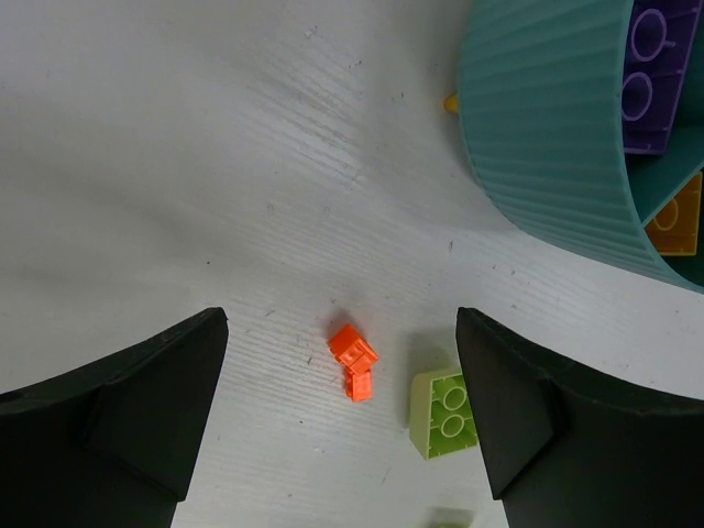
Would the round teal plastic dish at (541, 65) sit on the right once the photo is rotated through 180 degrees? Answer: No.
From which side should air be blown at the round teal plastic dish at (541, 65) to move it toward the photo's middle, left or right? Answer: Right.
Which side of the image has the purple plastic brick at (663, 24) in it, left or right? Answer: Right.
